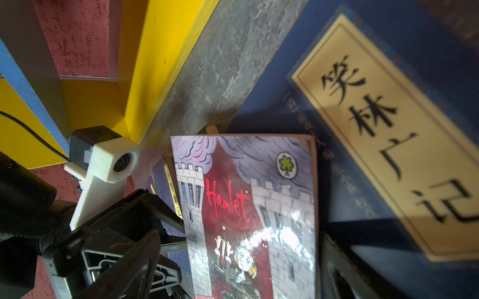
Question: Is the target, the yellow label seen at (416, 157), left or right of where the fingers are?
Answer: Right

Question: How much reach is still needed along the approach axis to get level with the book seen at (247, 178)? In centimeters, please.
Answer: 2.6 centimeters

